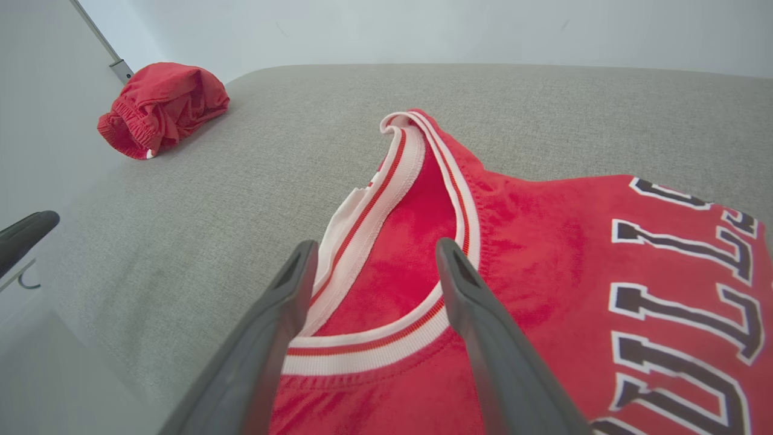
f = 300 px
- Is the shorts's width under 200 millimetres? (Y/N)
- Y
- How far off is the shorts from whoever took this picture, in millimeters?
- 338 millimetres
